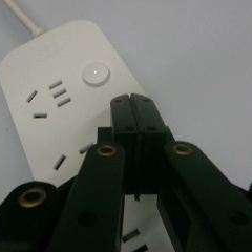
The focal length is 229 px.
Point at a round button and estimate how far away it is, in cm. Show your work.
Pixel: (96, 75)
Edge pixels: (86, 83), (105, 65)
Size in pixels = √((105 - 86)² + (83 - 65)²) = 26 px
Actual size ≈ 1.5 cm
Distance from the camera = focal length × actual size / size in pixels = 229 × 1.5 / 26 = 13.2 cm
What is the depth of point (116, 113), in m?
0.091
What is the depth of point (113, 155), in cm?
7.3
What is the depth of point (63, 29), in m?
0.141
